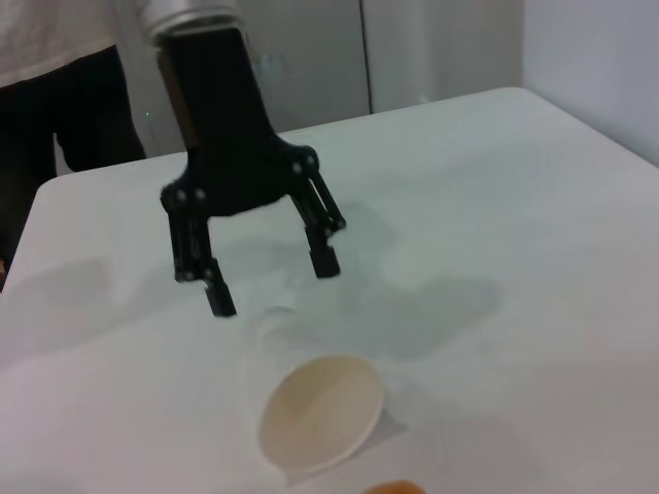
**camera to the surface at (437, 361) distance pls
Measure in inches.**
16.7

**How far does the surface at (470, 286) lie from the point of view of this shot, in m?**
0.491

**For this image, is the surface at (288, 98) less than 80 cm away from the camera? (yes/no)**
No.

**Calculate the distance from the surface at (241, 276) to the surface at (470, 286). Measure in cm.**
19.1

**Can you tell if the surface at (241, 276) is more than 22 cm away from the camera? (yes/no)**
Yes.

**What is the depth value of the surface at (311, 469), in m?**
0.354

